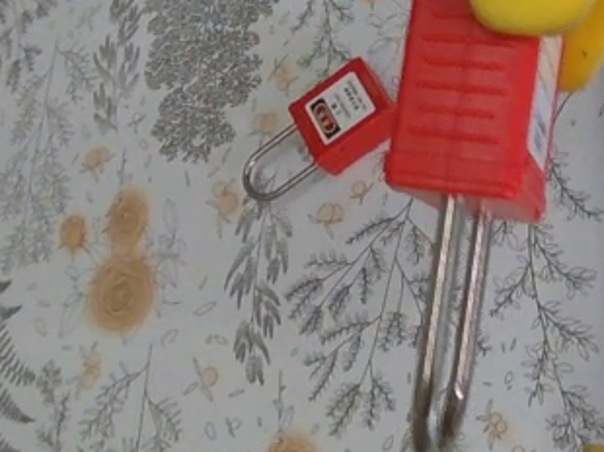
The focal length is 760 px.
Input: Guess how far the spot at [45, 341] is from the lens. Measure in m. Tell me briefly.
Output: Somewhere near 0.448 m.
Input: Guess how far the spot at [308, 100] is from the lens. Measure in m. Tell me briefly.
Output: Somewhere near 0.378 m.
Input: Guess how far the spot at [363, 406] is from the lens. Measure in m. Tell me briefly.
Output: Somewhere near 0.340 m.
